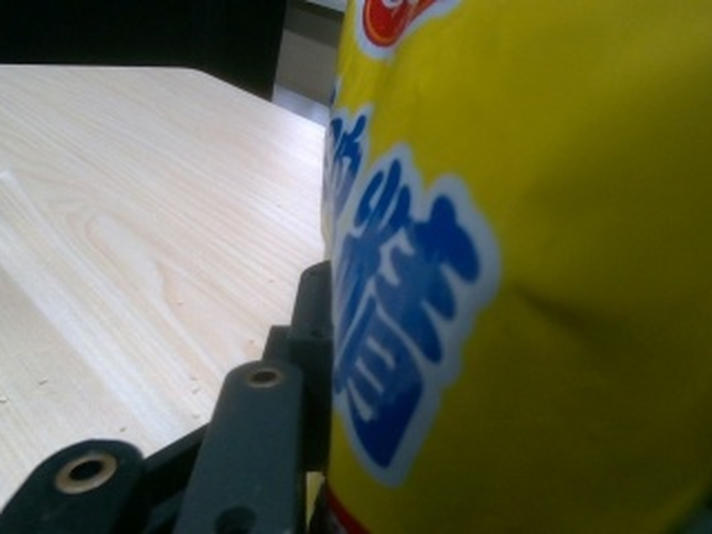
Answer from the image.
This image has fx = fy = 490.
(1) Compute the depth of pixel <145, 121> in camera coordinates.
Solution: 0.502m.
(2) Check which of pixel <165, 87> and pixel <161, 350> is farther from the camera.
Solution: Pixel <165, 87>.
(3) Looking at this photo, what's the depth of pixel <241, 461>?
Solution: 0.064m.
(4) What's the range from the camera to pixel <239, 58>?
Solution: 1.249m.
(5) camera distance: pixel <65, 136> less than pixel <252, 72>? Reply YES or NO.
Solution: YES.
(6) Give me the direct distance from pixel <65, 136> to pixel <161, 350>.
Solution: 0.294m.
